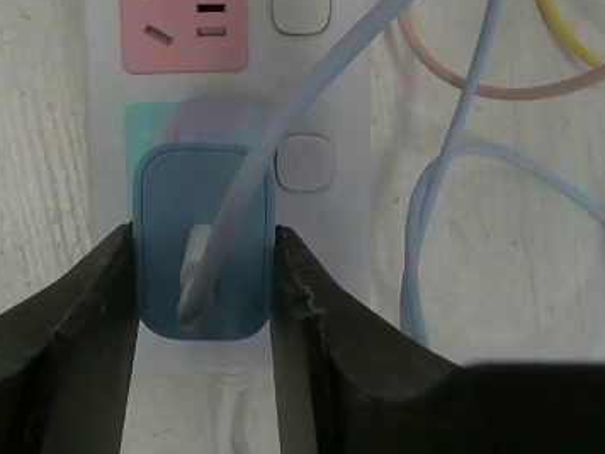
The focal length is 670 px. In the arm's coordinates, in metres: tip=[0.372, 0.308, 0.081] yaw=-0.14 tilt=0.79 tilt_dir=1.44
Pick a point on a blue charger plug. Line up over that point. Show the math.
Blue charger plug: pixel (184, 177)
Where the gripper would land: (206, 240)
Offset right in the picture ≈ -0.003 m
Offset up in the picture ≈ 0.016 m
Picture right, in the arm's axes = (cos(yaw), sin(yaw)) = (cos(-0.14), sin(-0.14)) = (0.990, -0.140)
Picture up, in the arm's axes = (-sin(yaw), cos(yaw)) = (0.140, 0.990)
Move = offset right * picture right + offset up * picture up = -0.003 * (0.990, -0.140) + 0.016 * (0.140, 0.990) = (-0.001, 0.016) m
Goal = tip + move = (0.372, 0.308) + (-0.001, 0.016) = (0.371, 0.324) m
Distance to move = sqrt((-0.001)^2 + 0.016^2) = 0.016 m
Lined up already (within 0.02 m)? 0.016 < 0.02, so yes
